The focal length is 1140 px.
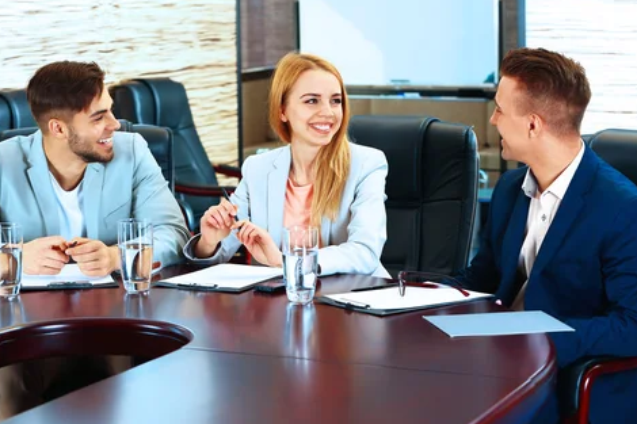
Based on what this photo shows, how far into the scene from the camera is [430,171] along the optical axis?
11.6ft

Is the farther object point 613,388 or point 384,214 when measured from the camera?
point 384,214

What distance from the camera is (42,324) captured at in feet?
7.94

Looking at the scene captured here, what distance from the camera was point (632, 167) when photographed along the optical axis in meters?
2.90

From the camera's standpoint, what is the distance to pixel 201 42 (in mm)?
6405

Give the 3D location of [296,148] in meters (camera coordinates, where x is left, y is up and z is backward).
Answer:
(0.07, 0.19, -3.38)

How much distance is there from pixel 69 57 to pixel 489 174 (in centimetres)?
236

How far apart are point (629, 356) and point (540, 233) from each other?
0.47 metres

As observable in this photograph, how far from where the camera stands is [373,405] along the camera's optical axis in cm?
184

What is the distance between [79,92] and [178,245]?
0.55 metres

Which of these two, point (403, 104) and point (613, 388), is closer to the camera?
point (613, 388)

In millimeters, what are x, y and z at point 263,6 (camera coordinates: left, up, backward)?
(358, 1345, -7408)

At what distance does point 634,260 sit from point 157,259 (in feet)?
4.03

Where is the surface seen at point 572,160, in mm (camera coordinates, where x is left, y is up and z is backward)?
(-611, 124, -2747)

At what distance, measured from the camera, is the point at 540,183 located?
111 inches

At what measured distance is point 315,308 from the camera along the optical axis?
2.50 meters

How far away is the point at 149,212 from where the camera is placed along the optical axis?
3270 mm

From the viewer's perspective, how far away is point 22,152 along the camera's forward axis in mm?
3249

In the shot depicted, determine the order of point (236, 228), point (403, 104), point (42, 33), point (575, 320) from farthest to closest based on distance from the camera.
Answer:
point (403, 104) > point (42, 33) > point (236, 228) > point (575, 320)

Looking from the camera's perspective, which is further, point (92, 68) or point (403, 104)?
point (403, 104)

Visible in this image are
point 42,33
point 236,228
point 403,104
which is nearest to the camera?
point 236,228

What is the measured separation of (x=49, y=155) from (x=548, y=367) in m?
1.73

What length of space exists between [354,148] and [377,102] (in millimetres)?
3183
